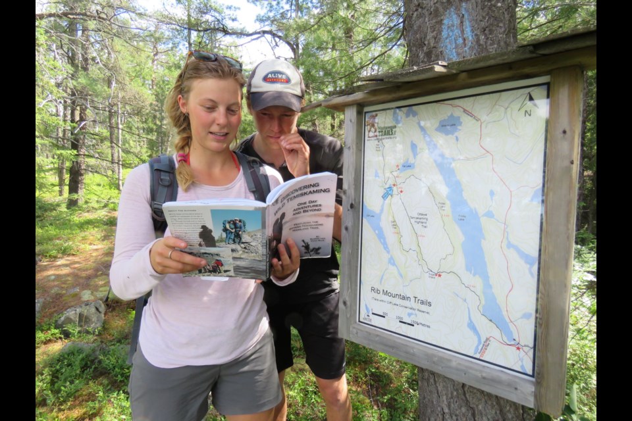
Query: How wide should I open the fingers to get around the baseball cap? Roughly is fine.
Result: ~16 cm
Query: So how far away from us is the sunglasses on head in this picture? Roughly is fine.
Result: ~104 cm
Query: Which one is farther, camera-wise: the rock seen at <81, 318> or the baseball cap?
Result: the rock
